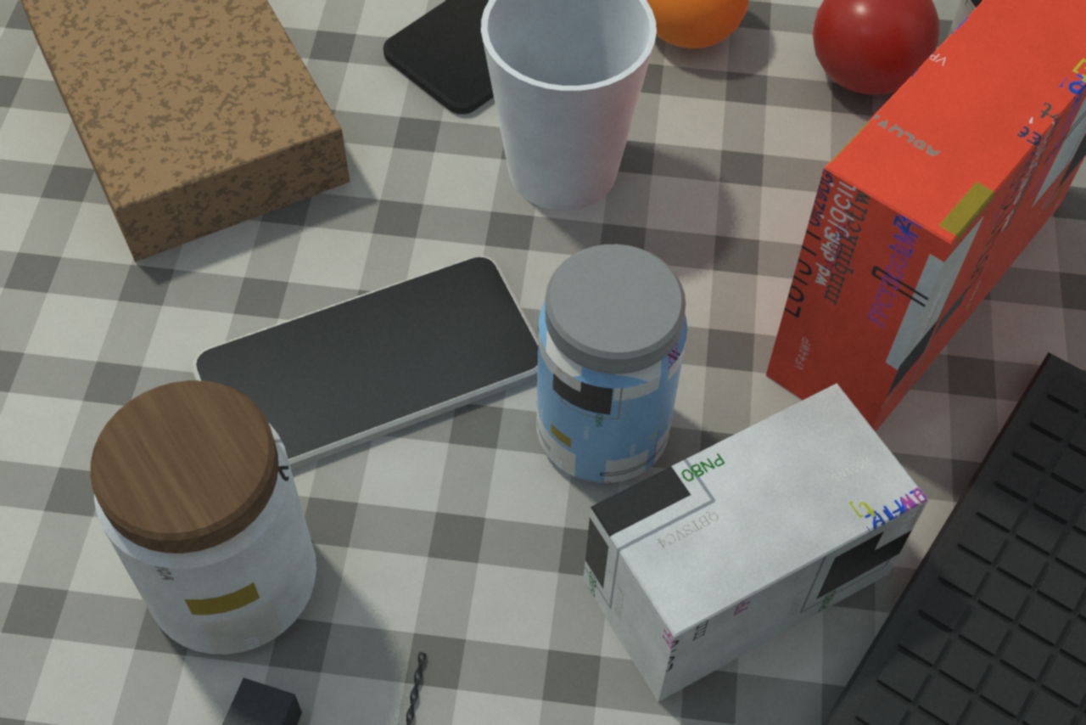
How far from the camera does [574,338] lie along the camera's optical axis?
1.840 feet

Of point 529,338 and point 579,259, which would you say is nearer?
point 579,259

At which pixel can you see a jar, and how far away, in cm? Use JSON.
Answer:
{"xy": [609, 362], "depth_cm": 56.0}

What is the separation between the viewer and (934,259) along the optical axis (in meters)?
0.544

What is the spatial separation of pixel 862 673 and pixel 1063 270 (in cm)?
25.8

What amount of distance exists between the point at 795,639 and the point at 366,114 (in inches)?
14.43

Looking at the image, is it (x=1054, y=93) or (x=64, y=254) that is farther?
(x=64, y=254)

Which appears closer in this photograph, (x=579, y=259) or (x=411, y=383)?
(x=579, y=259)

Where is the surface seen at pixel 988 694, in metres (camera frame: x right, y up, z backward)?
(0.184, -0.137, -0.579)

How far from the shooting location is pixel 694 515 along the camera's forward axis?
558 millimetres

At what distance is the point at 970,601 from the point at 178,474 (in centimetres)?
33.6

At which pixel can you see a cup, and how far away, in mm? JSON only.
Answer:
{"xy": [566, 122], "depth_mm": 664}

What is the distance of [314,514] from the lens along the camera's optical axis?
25.09 inches

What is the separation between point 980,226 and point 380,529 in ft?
0.951

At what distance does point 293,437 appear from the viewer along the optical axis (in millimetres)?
649

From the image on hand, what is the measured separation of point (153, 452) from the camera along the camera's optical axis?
52.5cm

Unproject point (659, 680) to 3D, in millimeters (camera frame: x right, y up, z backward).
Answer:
(48, -130, -575)

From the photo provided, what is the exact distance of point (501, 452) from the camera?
65.6 centimetres

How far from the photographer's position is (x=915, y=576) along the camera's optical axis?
0.611 metres
